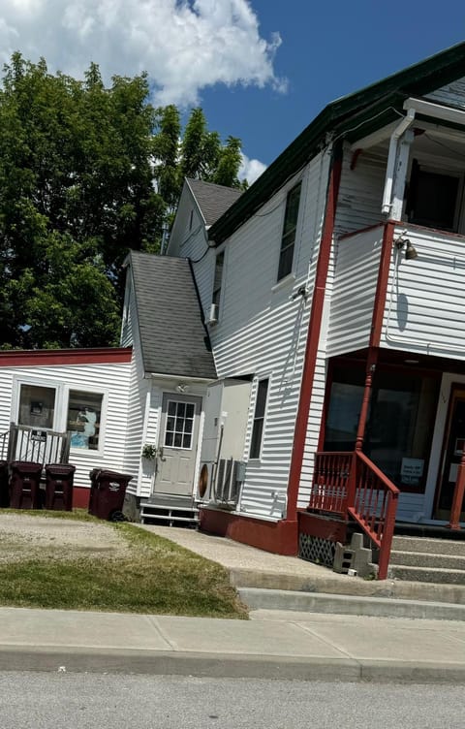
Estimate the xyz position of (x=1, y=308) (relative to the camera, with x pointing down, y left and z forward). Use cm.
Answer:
(-187, 776, 2767)

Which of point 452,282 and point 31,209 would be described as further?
point 31,209

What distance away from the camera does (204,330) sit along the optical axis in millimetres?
18203

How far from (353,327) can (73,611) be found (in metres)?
5.42

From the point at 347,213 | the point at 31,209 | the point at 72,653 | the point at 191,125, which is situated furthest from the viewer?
the point at 191,125

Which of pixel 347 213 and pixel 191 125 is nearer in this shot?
pixel 347 213

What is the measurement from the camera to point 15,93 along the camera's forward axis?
1172 inches

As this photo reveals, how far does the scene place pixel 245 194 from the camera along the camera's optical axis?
611 inches

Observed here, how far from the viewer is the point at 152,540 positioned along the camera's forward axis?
1110 centimetres

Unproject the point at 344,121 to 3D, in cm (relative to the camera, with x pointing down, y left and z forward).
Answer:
(-338, -156, 1147)

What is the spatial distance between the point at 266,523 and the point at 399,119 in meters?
5.92

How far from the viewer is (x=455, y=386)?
41.1ft

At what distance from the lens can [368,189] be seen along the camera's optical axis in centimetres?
1200

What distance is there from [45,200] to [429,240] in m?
21.3

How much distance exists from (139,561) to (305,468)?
3433mm

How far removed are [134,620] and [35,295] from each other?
21.2m

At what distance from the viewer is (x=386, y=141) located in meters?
11.4

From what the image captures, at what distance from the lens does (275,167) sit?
45.7ft

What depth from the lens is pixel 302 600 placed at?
8.82 metres

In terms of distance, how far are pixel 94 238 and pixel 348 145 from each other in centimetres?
1751

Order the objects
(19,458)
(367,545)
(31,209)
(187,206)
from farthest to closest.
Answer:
(31,209), (187,206), (19,458), (367,545)

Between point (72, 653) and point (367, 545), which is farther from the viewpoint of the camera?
point (367, 545)

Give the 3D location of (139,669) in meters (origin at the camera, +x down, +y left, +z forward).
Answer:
(2.27, 0.69, 6.13)
